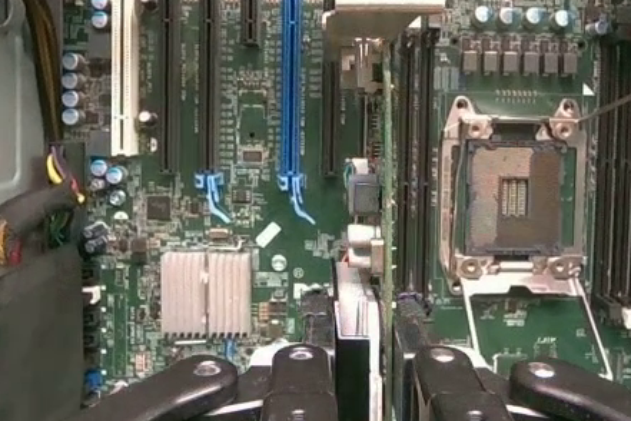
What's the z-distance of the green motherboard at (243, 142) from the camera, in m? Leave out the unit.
0.286
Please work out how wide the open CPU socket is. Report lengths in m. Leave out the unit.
0.077
